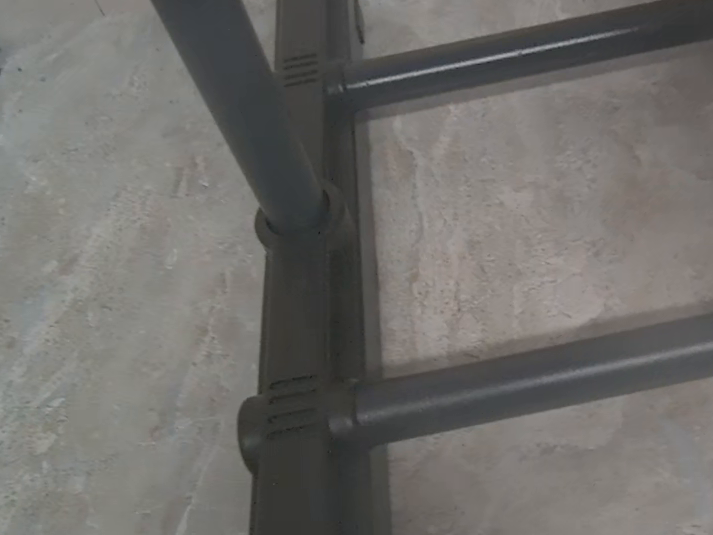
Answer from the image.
Input: What's the range from the camera to the spot at pixel (644, 269) in centimeters? Leave out the unit.
Output: 23.6
Input: How far is the spot at pixel (260, 70) located from the spot at pixel (472, 213) in centimeters? Leave out the unit.
Output: 10.5
Input: Is the gap between the camera and the spot at pixel (183, 520) smaller than 30 cm? Yes or no?
Output: Yes
Input: How far does the camera sit from the spot at pixel (472, 213) in centimeters? Leave out the unit.
Output: 27.7
Input: Please report the distance between the lens and the spot at pixel (215, 158). (Unit: centimeters) Leave out the unit.
Output: 34.5
